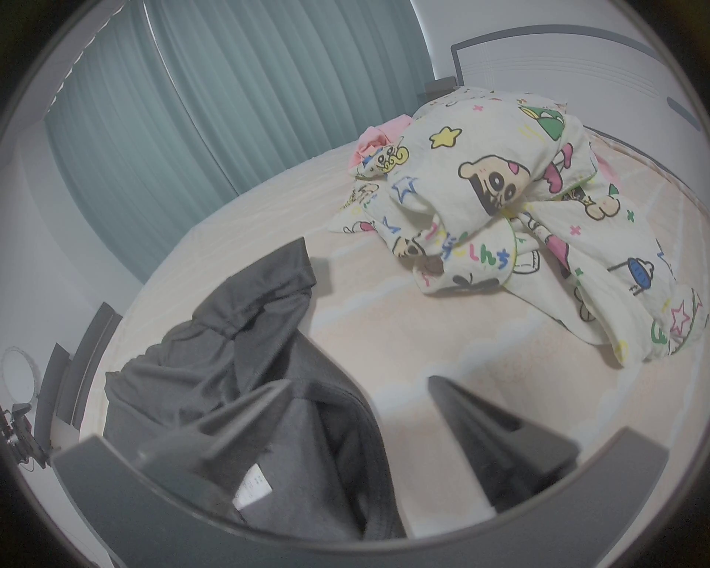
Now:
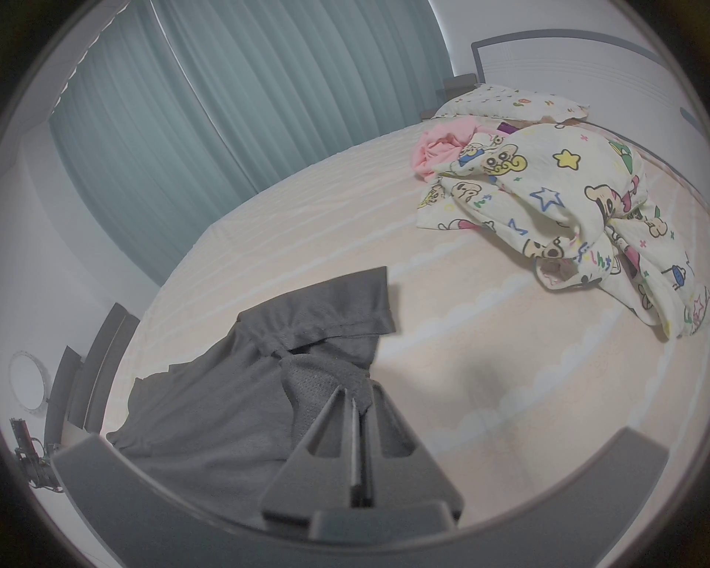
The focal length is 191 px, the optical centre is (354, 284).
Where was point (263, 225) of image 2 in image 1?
[226, 230]
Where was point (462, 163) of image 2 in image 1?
[364, 165]
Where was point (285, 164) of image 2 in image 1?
[266, 168]
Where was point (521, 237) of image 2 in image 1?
[392, 236]
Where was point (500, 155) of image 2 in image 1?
[388, 151]
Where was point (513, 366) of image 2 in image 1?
[350, 373]
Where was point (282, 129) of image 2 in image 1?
[263, 134]
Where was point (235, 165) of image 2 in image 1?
[218, 169]
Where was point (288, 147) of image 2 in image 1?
[269, 151]
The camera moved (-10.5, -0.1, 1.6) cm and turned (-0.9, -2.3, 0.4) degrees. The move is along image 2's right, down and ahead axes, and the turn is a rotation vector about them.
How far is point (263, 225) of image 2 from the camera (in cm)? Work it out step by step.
Same point in image 1: (226, 230)
Lens distortion: too large to triangulate
Depth by eye ≈ 48.0 cm
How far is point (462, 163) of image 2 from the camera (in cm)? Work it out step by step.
Same point in image 1: (364, 165)
Lens distortion: too large to triangulate
Depth by eye ≈ 18.2 cm
